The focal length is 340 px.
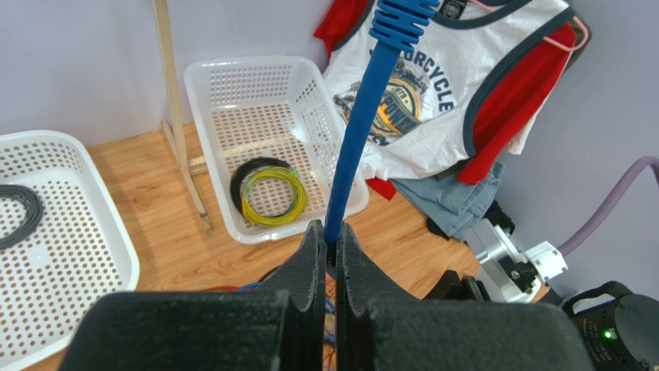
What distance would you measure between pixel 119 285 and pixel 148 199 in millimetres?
163

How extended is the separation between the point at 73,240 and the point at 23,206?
4.10 inches

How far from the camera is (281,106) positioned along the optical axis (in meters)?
0.751

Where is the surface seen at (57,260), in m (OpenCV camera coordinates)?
(-0.433, 0.112, 0.517)

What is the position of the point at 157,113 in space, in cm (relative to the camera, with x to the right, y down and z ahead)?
(-35.7, -15.1, 67.0)

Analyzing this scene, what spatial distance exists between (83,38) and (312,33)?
1.364 ft

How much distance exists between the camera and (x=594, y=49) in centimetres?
56.2

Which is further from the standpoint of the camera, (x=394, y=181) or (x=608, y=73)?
(x=394, y=181)

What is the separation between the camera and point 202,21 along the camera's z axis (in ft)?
1.876

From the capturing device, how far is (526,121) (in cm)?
59.7

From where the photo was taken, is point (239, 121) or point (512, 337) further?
point (239, 121)

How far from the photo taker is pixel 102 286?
513mm

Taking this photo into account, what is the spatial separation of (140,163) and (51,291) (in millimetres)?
260

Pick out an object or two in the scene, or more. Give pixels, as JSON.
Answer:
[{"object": "blue cable", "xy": [360, 131]}]

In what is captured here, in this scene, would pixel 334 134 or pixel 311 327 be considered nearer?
pixel 311 327

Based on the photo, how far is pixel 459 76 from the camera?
23.93 inches

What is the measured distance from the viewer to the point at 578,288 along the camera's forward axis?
2.418ft

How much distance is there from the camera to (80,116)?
586 mm
